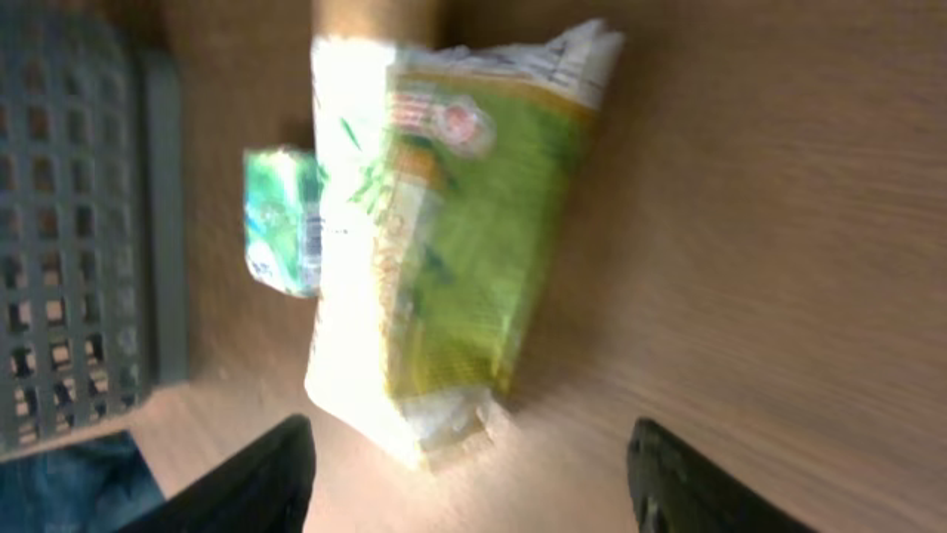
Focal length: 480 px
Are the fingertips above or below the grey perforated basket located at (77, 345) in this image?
below
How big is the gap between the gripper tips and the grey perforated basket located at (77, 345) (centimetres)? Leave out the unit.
44.7
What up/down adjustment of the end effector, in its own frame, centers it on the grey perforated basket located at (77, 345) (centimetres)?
15.5 down
